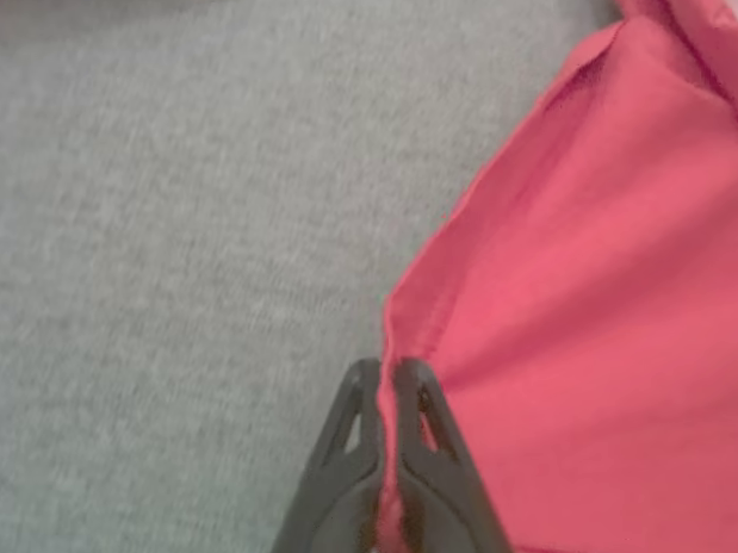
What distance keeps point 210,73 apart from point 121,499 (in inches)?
4.65

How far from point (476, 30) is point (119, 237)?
0.446 ft

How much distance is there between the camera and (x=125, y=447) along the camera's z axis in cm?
12.8

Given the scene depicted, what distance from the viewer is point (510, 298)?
152 millimetres

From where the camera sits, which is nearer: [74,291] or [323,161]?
[74,291]

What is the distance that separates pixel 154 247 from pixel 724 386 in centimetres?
15.7

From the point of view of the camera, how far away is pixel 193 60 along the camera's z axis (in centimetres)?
17.5

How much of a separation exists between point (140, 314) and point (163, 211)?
1.11 inches

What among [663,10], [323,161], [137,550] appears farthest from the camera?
[663,10]

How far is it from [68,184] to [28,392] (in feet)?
0.175

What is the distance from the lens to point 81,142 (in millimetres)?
157

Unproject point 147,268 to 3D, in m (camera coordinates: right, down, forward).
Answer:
(-0.054, -0.001, 0.145)

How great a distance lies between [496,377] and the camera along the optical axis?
146mm

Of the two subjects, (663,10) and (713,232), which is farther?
(663,10)

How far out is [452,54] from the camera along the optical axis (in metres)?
0.198

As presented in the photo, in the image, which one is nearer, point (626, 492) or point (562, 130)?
point (626, 492)

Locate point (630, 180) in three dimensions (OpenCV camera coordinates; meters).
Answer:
(0.077, -0.028, 0.172)

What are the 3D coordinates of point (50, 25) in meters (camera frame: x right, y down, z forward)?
(-0.089, -0.070, 0.171)

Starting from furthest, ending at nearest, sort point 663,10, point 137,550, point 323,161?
point 663,10 > point 323,161 > point 137,550

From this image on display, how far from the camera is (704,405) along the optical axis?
15.3 centimetres

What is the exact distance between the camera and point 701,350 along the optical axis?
15.9 centimetres

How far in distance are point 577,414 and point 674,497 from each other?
0.034m

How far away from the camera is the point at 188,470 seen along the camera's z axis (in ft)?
0.422
